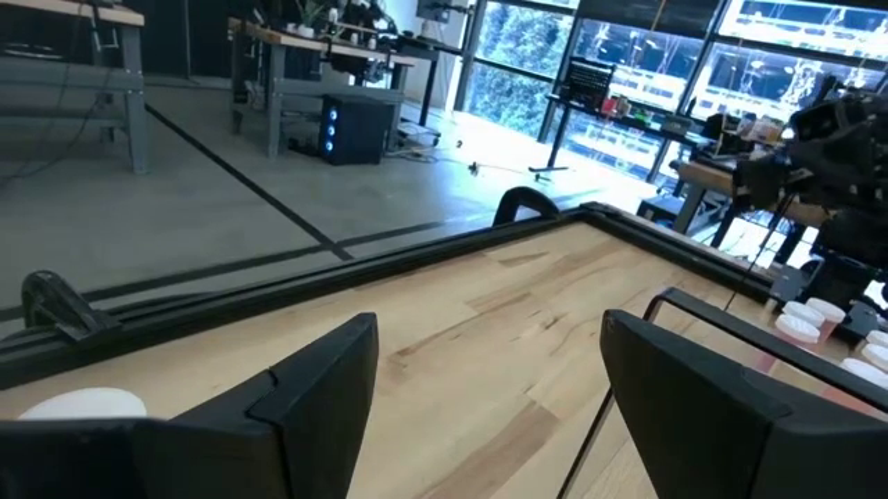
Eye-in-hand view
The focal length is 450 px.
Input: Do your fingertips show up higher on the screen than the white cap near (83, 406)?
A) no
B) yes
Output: B) yes
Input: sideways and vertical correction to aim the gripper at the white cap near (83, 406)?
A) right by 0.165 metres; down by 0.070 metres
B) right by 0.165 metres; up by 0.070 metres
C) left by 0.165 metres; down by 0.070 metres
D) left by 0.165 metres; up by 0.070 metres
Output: C) left by 0.165 metres; down by 0.070 metres
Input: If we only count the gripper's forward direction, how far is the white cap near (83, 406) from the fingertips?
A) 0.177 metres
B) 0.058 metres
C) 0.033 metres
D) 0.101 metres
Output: B) 0.058 metres
